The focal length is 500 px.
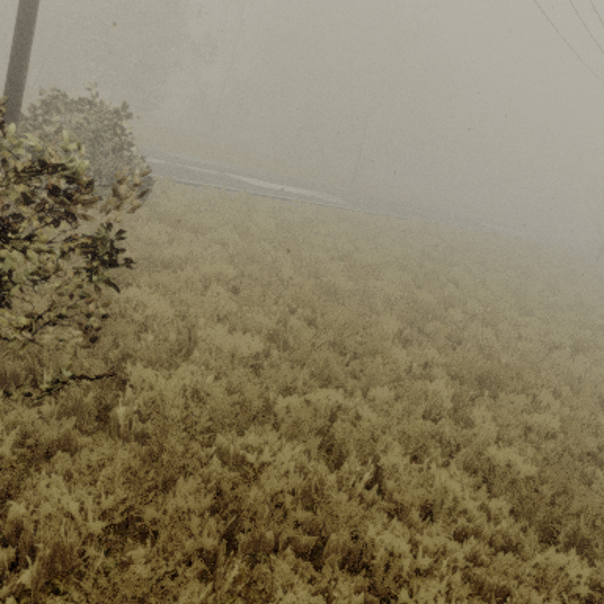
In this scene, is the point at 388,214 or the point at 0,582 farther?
the point at 388,214

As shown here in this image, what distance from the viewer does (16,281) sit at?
191 inches

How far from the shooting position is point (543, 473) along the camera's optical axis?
6128 mm

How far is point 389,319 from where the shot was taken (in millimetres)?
10228

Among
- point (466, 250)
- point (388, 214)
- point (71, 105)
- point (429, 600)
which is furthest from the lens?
point (388, 214)

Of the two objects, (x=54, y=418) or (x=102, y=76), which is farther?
(x=102, y=76)

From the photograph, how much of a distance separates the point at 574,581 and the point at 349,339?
16.3ft

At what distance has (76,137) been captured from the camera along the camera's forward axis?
11599 millimetres

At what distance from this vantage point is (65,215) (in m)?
5.48

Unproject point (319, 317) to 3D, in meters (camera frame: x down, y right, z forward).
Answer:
(0.29, 0.38, 9.60)

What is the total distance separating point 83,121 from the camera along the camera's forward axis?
40.2ft

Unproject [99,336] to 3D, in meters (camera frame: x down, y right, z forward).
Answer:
(0.44, -2.59, 7.00)

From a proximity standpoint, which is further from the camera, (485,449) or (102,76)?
(102,76)

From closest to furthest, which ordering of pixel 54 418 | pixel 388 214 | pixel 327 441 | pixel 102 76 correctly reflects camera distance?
pixel 54 418 → pixel 327 441 → pixel 388 214 → pixel 102 76

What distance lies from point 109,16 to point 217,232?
27.4 metres

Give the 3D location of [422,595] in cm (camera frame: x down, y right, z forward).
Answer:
(225, 95, 382)

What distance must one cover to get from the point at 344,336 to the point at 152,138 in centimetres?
2537

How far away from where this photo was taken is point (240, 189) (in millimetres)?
21777

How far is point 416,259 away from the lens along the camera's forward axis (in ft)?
56.7

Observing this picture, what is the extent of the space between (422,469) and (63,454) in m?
4.11

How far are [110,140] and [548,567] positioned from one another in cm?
1181

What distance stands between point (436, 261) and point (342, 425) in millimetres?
13421
